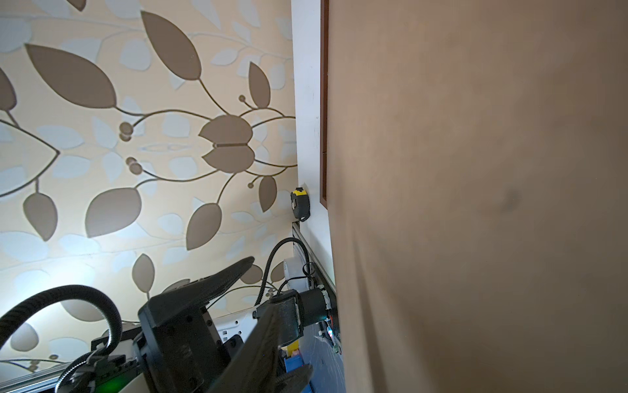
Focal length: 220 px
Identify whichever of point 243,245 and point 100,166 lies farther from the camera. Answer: Point 243,245.
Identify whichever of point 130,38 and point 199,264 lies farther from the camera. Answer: Point 199,264.
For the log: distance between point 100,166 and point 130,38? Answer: 29.0cm.
